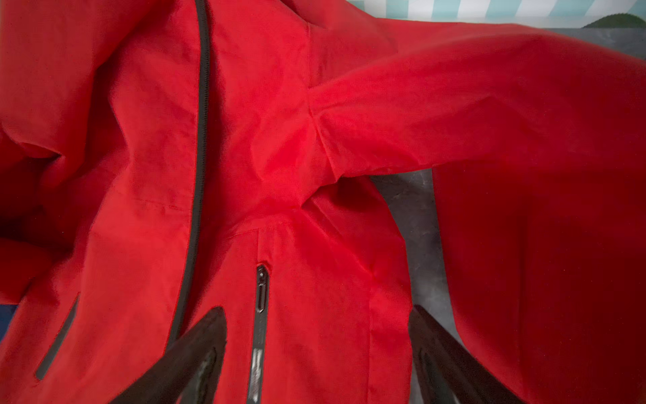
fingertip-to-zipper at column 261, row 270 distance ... 12.9 centimeters.
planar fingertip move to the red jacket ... 1.6 centimeters to the right, 7.7 centimeters up.
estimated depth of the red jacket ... 14.4 centimeters.
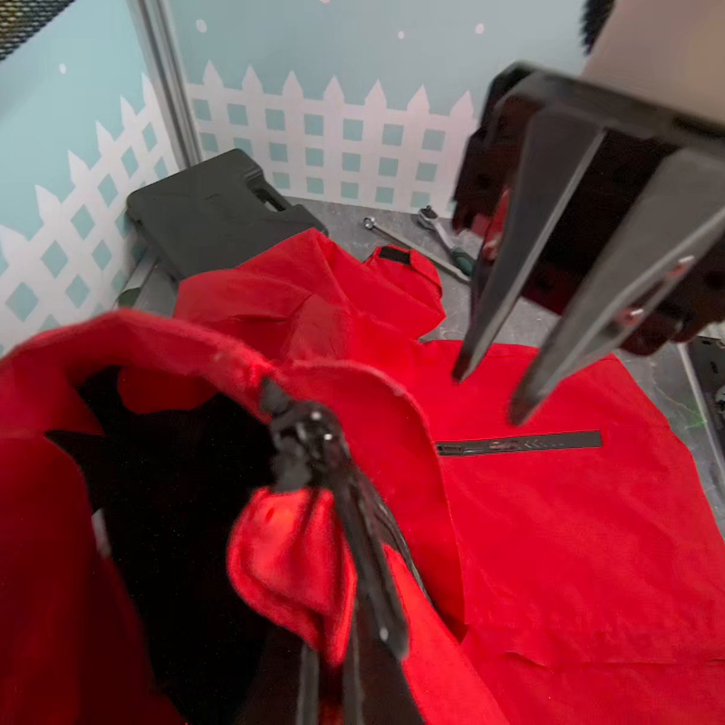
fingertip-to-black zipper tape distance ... 37.7 centimeters.
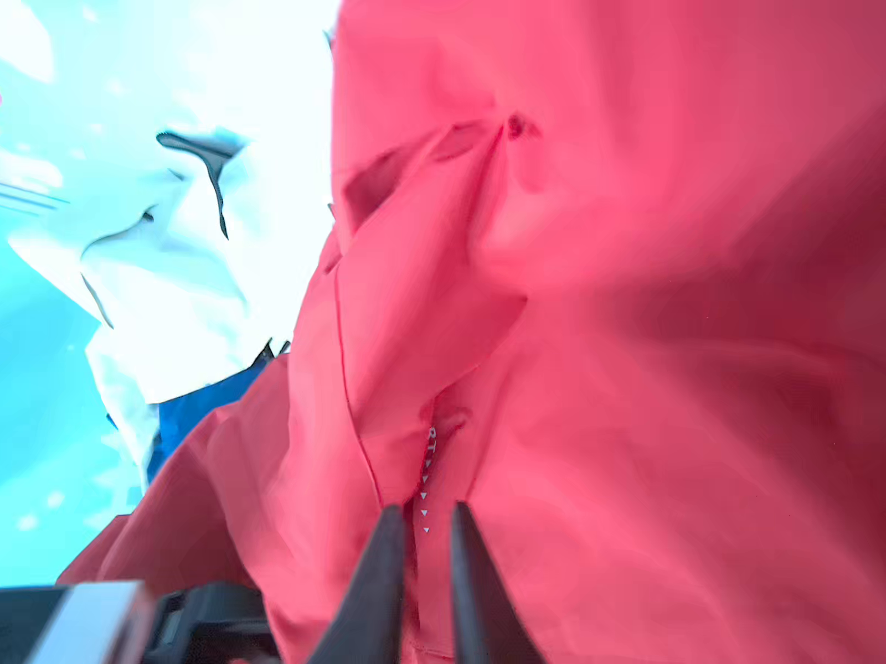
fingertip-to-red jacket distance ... 10.8 centimeters.
